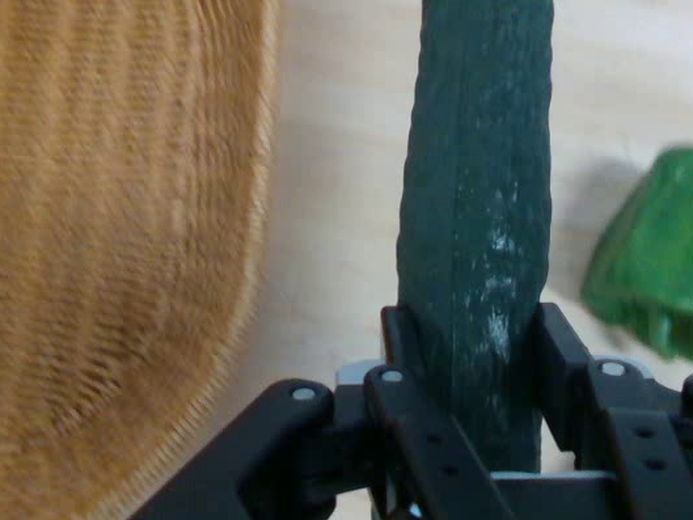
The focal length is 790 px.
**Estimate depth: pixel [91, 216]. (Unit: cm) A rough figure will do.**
about 38 cm

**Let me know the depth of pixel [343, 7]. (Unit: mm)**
about 406 mm

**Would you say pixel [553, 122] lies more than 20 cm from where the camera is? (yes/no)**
yes

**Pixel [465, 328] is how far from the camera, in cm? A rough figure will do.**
about 17 cm

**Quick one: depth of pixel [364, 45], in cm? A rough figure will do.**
about 40 cm

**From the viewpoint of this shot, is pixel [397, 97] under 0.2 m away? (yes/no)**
no

